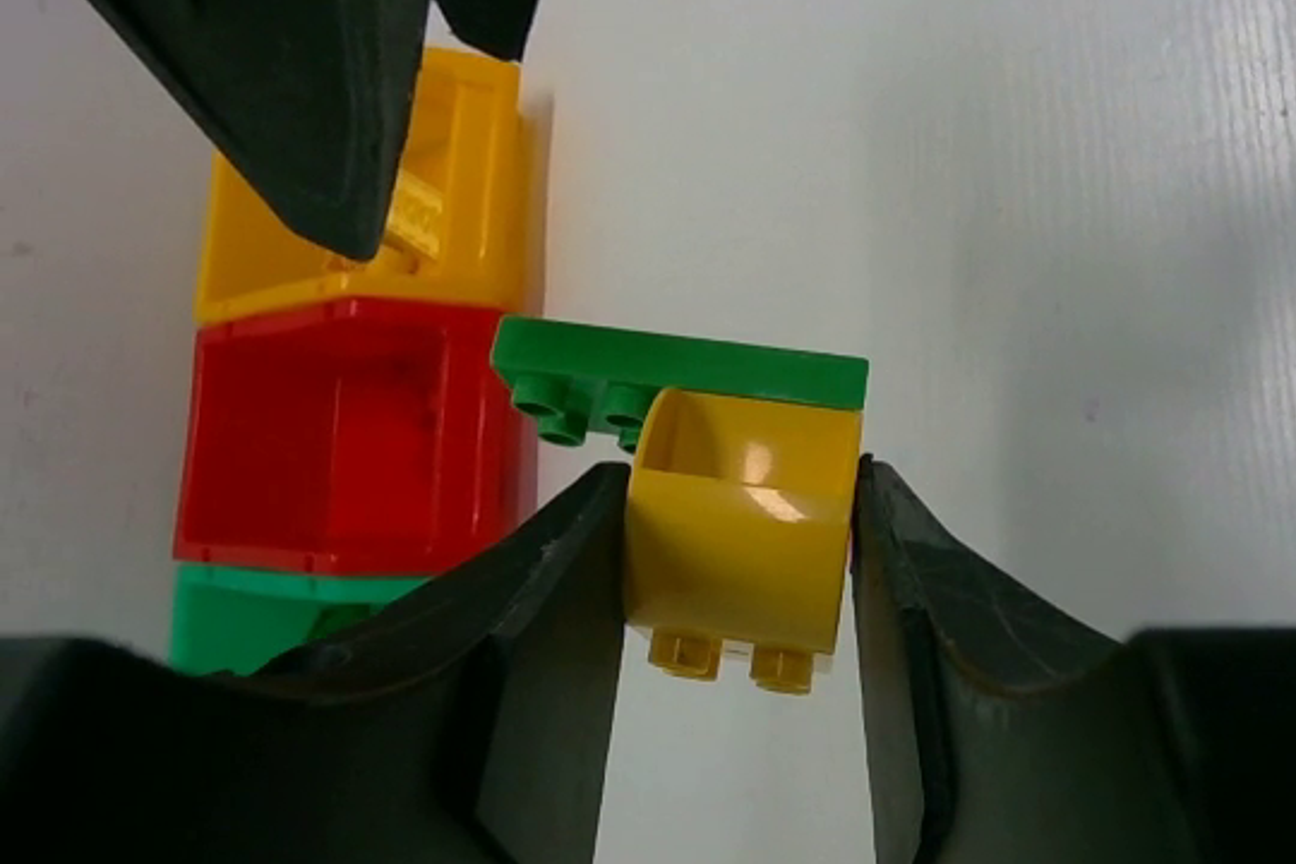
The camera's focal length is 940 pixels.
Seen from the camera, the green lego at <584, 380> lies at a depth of 16 cm.
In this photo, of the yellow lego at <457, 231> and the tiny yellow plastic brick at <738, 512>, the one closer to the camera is the tiny yellow plastic brick.
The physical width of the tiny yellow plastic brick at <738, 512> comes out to 3 cm.
